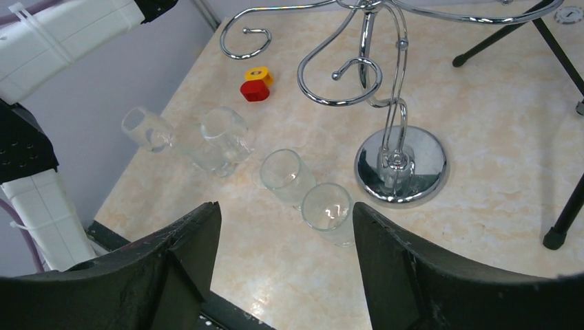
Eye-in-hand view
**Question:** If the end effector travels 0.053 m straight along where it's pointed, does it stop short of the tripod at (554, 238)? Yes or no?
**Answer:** yes

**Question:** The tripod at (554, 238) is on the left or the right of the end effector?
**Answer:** right

